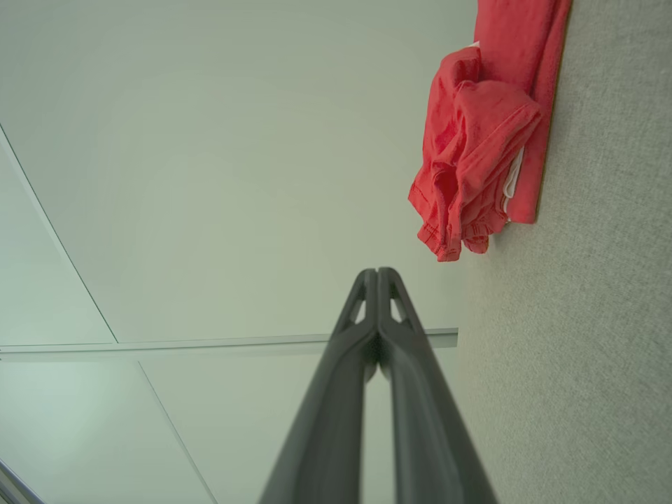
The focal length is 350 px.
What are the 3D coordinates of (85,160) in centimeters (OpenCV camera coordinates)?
(-48.2, -17.7, 69.5)

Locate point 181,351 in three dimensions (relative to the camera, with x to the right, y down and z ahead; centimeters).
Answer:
(-40.6, 26.3, 94.8)

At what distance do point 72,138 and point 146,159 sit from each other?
0.134 m

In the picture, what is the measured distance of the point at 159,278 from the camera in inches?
33.21

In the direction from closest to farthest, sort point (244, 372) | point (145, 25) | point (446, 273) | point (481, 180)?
point (481, 180) < point (145, 25) < point (446, 273) < point (244, 372)

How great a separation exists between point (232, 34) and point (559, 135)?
1.832 ft

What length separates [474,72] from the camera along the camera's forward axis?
0.786 ft

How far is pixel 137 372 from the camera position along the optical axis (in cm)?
99.3

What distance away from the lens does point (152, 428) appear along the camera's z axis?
110.6cm

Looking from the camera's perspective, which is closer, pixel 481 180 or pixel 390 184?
pixel 481 180

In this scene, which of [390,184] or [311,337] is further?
[311,337]

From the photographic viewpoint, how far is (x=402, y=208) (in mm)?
728

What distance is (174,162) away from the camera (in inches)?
27.30

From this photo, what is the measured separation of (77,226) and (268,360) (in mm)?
539

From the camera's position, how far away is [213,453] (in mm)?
1165

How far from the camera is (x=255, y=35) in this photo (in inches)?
22.45

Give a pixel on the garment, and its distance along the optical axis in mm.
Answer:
(478, 139), 215 mm

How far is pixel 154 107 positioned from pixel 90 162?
18.1cm
